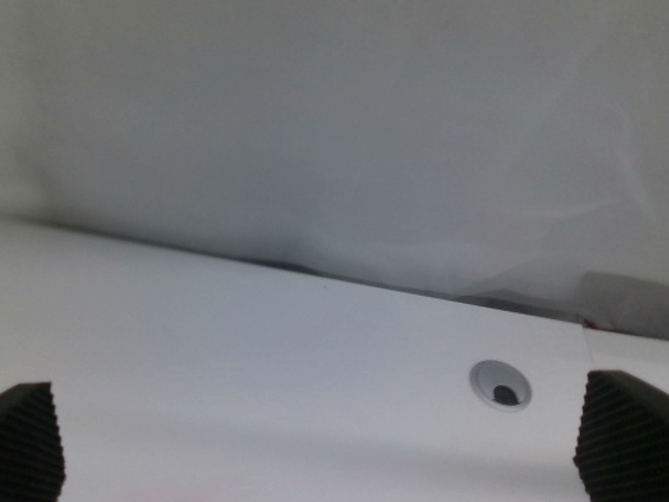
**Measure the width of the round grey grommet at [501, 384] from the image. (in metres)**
approximately 0.056 metres

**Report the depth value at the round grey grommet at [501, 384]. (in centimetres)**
approximately 58.4 centimetres

